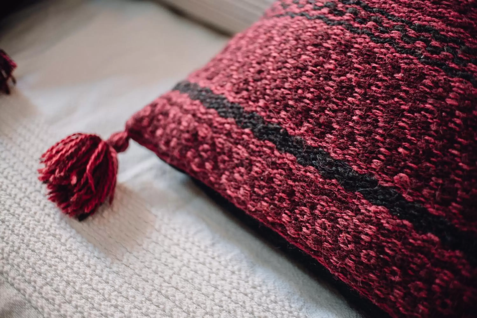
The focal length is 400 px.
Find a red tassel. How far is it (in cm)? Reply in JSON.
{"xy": [82, 171], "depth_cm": 30.9}
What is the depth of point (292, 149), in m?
0.28
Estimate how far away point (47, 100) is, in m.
0.40
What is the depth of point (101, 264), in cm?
29.0
